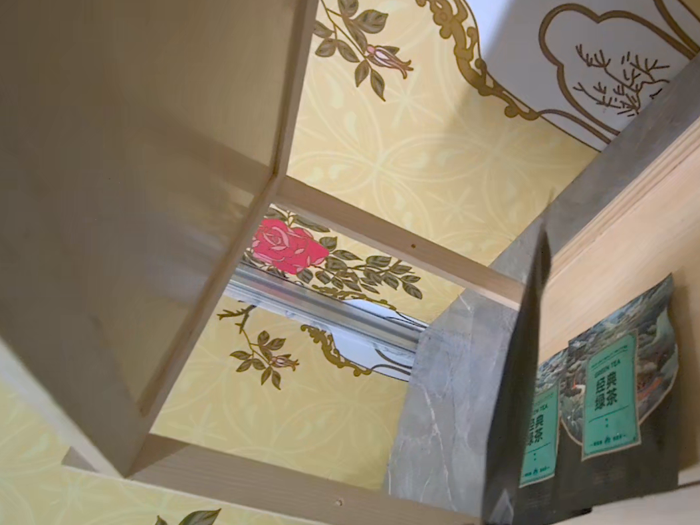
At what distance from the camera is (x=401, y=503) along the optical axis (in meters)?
0.237

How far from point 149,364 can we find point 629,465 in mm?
192

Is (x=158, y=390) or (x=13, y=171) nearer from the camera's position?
(x=13, y=171)

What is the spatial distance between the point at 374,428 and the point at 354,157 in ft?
1.349

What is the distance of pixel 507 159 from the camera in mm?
418

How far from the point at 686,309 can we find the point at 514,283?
0.165 metres

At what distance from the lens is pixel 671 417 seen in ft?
0.457

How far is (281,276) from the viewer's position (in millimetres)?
752

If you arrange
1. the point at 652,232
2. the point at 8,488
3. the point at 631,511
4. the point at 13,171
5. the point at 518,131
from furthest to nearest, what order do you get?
the point at 8,488, the point at 518,131, the point at 652,232, the point at 631,511, the point at 13,171

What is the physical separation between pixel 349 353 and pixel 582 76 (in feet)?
1.783

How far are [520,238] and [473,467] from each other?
0.219 meters

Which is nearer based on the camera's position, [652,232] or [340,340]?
[652,232]

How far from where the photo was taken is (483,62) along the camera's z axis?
1.172ft

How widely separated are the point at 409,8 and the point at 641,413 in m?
0.315

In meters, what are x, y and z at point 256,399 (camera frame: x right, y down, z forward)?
(-0.125, 0.188, 0.702)

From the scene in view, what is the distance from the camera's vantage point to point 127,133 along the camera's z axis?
4.68 inches

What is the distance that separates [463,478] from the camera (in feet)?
1.193

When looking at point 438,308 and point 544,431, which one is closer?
point 544,431

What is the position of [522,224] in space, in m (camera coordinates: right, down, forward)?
(0.192, -0.040, 0.474)

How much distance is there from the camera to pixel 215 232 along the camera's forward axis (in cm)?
22.1

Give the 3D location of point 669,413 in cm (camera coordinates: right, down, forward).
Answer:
(11.9, 5.3, 14.1)

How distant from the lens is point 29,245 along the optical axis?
3.96 inches

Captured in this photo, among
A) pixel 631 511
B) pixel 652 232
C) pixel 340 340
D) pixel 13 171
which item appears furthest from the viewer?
pixel 340 340
